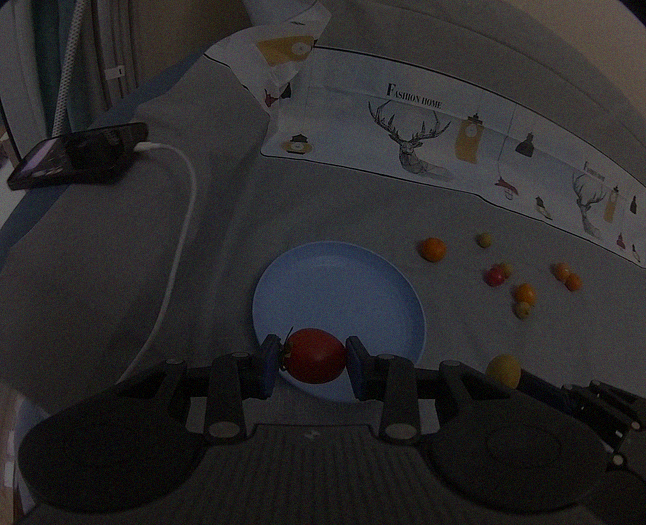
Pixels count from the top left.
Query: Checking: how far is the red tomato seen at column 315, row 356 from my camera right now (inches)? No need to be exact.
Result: The depth is 5in.
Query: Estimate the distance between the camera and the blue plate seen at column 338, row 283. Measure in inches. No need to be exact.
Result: It's roughly 14in from the lens.
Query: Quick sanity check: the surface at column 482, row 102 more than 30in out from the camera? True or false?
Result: false
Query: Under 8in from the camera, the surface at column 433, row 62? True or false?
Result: false
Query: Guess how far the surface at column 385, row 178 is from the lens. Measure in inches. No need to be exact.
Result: About 21in.
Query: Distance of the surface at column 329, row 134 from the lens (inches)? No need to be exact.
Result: 23in, roughly.
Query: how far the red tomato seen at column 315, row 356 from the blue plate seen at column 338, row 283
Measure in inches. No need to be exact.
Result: My estimate is 9in.
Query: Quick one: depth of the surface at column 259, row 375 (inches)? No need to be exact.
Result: 4in from the camera.
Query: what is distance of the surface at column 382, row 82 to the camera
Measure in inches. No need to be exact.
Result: I'd say 21in.
